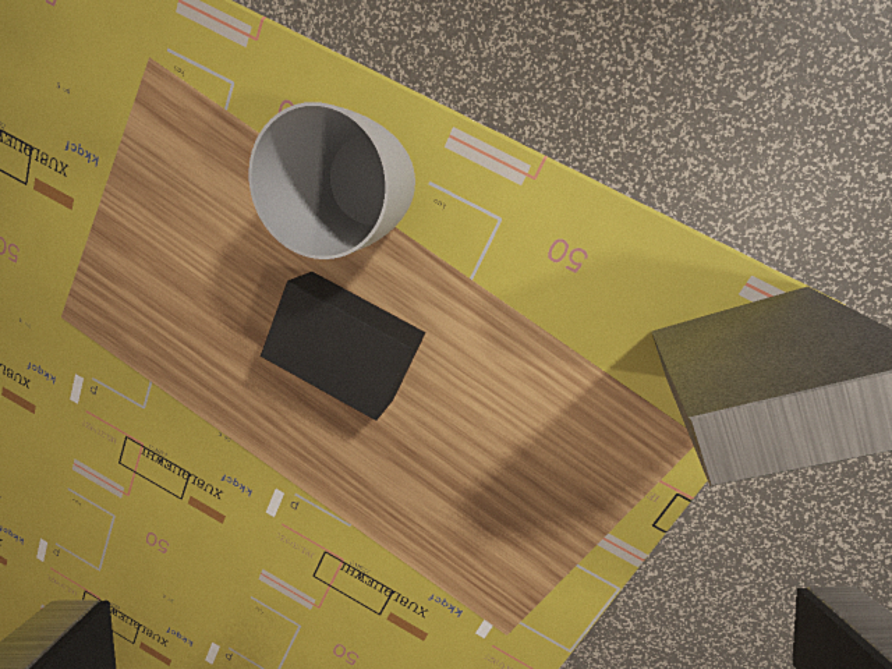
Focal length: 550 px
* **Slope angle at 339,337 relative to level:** 0°
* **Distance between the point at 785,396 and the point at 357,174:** 260mm
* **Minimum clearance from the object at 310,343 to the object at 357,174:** 38mm
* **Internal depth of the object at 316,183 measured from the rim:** 75mm
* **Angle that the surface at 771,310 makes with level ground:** 90°
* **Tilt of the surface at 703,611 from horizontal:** 0°
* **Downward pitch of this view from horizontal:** 69°
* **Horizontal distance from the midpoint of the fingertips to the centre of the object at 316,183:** 129mm
